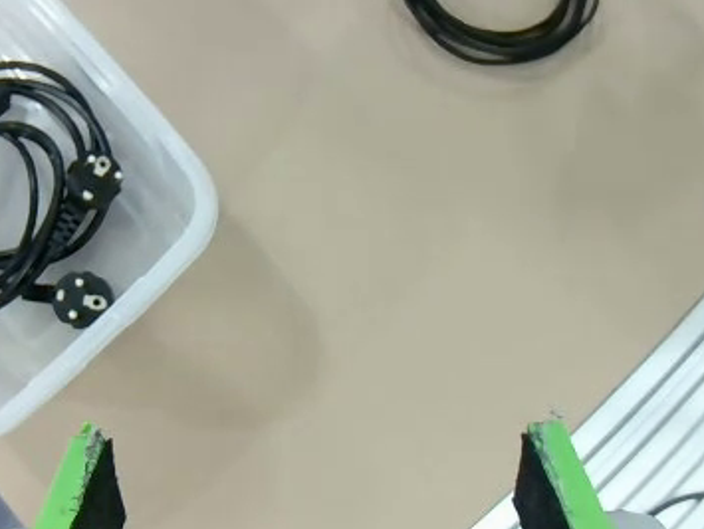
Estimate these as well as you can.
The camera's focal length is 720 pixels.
From the viewpoint of this photo, point [350, 113] is 19.6 inches away.
The distance from point [66, 34] to point [476, 4] is 11.8 inches.
Of the pair point [476, 4] and point [66, 34], the one farther out is point [476, 4].
